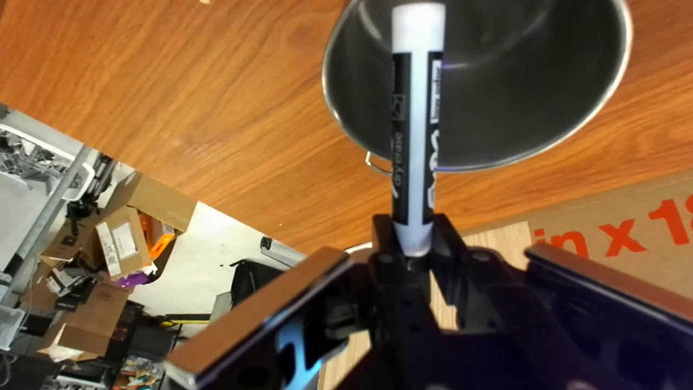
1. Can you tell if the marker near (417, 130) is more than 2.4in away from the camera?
yes
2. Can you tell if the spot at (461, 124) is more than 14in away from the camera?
no
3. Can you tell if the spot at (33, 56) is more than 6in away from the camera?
yes
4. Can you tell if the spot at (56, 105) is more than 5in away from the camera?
yes
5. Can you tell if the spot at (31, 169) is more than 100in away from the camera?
no
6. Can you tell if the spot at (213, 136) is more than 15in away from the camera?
no
